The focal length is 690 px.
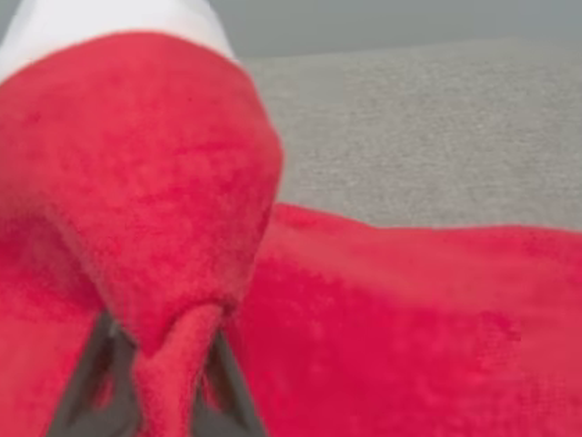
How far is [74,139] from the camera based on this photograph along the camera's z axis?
0.091 m

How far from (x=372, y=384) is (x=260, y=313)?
33 mm

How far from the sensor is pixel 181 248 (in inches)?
3.47

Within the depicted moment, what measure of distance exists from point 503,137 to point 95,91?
243mm

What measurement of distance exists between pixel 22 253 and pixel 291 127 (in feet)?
0.687

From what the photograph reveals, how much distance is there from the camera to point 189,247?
0.089 meters

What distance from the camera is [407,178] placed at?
283mm

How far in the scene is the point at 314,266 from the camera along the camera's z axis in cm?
18.7

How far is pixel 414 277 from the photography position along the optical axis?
192 mm

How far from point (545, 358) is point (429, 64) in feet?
0.655

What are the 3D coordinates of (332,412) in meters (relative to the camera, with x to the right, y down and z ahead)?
(0.010, 0.048, 0.170)

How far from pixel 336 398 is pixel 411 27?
53.1 cm

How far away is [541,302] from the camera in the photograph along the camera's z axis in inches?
7.72

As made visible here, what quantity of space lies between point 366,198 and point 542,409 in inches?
4.59

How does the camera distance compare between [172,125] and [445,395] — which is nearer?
[172,125]

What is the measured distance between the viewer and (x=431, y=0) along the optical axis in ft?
2.071

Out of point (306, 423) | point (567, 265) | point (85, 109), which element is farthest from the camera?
point (567, 265)

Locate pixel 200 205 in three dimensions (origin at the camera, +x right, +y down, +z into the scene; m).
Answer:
(-0.012, -0.002, 0.091)

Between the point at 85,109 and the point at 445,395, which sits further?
the point at 445,395

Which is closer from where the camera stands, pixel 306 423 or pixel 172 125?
pixel 172 125

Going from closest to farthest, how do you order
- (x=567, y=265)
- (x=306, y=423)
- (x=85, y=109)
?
(x=85, y=109)
(x=306, y=423)
(x=567, y=265)

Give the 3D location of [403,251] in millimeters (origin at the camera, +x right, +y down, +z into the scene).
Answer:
(31, 10, 202)

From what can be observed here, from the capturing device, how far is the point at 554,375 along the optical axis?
180mm
